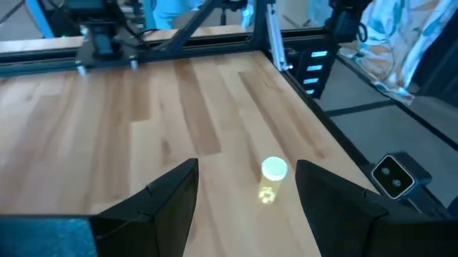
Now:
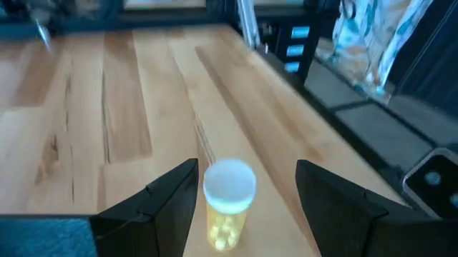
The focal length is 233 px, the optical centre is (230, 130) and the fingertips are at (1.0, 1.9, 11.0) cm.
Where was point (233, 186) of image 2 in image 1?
[276, 169]
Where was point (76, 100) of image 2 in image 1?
[169, 114]
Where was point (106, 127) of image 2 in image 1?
[192, 133]
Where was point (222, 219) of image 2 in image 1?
[266, 188]
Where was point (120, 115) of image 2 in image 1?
[198, 125]
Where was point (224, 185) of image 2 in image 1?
[272, 169]
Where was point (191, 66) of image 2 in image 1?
[237, 88]
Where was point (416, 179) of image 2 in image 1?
[377, 171]
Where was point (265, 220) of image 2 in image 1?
[289, 191]
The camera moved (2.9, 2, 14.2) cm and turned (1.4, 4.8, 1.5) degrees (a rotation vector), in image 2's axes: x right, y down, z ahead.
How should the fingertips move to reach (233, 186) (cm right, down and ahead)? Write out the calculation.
Same point in image 1: (276, 169)
Lens distortion: small
With the camera's turn undone = (276, 169) rotated by (-1.4, -4.8, -1.5) degrees = (257, 173)
Shift in x = 257 - 233 = 24 px
Pixels from centre = 257 - 230 = 27 px
Depth = (focal length * move right - pixels from centre * move ahead) / shift = (233 * 2.9 - 27 * 14.2) / 24 = (675.7 - 383.4) / 24 = 292.3 / 24 = 12.2 cm
Right of the camera = (x - centre x) * depth / focal length = (233 - 230) * 12.2 / 233 = 0.2 cm
Down from the camera = (y - centre y) * depth / focal length = (186 - 130) * 12.2 / 233 = 2.9 cm
From the fingertips = (right, down, depth) - fingertips = (0.2, 2.9, 12.2) - (1.0, 1.9, 11.0) = (-0.8, 1.0, 1.2) cm
Between the fingers? maybe
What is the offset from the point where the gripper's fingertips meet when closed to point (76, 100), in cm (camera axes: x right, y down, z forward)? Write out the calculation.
Same point in image 1: (169, 114)
Lens distortion: small
With the camera's turn undone = (169, 114) rotated by (-1.4, -4.8, -1.5) degrees = (147, 121)
Shift in x = 147 - 76 = 71 px
Pixels from centre = 147 - 230 = -83 px
Depth = (focal length * move right - pixels from centre * move ahead) / shift = (233 * 2.9 - (-83) * 14.2) / 71 = (675.7 - (-1178.6)) / 71 = 1854.3 / 71 = 26.1 cm
Right of the camera ~ -17.5 cm
Down from the camera ~ -3.5 cm
From the fingertips = (right, down, depth) - fingertips = (-17.5, -3.5, 26.1) - (1.0, 1.9, 11.0) = (-18.5, -5.4, 15.1) cm
Between the fingers? no
